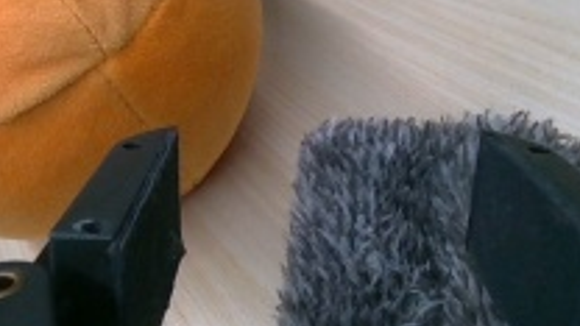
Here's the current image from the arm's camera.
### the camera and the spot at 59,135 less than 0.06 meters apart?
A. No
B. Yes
A.

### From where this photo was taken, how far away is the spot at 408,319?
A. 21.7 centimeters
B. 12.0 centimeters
B.

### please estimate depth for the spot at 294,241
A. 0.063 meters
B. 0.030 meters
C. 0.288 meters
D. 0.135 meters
D.

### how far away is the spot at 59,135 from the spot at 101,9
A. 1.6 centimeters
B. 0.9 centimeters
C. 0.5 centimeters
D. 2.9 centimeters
D.

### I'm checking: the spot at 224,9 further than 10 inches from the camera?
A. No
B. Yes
A.

